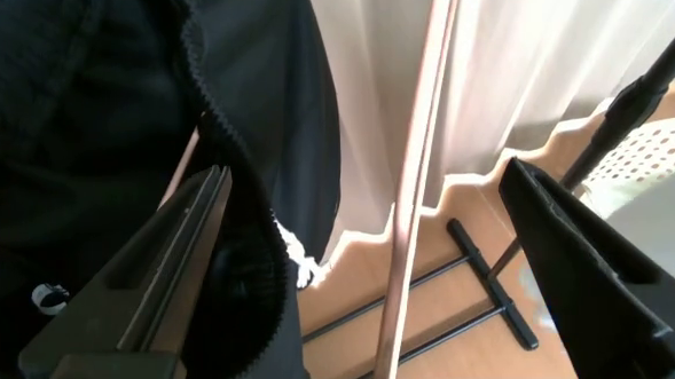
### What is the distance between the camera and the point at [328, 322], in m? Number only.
1.12

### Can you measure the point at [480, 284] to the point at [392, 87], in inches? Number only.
27

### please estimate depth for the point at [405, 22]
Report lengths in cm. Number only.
58

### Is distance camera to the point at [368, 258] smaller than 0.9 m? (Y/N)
N.

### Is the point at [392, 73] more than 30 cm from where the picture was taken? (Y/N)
Y.

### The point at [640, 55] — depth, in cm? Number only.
99

